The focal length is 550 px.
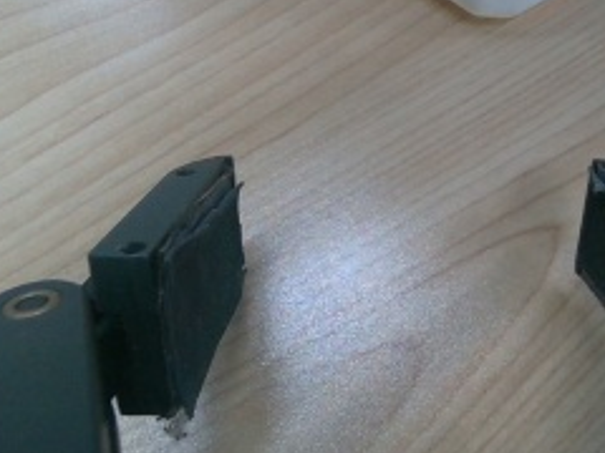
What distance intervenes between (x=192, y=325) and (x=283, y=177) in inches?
2.05

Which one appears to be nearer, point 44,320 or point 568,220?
point 44,320

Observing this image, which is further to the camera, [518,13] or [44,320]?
[518,13]

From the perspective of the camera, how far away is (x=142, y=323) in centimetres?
7.4

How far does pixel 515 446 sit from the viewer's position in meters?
0.097

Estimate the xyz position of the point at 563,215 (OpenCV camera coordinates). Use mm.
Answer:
(58, -2, 115)

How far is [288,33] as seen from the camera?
0.472 ft

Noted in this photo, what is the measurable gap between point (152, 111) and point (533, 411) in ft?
0.352

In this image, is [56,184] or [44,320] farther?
[56,184]

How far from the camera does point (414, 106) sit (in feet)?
0.430

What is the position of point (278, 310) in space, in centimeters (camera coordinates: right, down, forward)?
(-0.4, 1.7, 11.2)

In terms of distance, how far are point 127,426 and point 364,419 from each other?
0.140 feet

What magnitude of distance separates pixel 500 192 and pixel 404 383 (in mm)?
48

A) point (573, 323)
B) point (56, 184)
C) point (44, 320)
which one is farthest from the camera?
point (56, 184)

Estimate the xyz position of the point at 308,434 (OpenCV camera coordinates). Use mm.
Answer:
(2, 38, 102)

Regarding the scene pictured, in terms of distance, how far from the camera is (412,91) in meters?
0.133

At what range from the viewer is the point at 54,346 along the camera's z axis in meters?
0.065

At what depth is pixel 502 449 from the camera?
0.097m

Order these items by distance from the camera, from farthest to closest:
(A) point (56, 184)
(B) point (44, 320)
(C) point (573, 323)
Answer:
(A) point (56, 184) > (C) point (573, 323) > (B) point (44, 320)

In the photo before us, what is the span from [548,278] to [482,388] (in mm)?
28

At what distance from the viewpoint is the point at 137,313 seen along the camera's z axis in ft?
0.240

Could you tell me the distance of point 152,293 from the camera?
72mm

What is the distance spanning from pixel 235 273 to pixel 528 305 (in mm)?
59
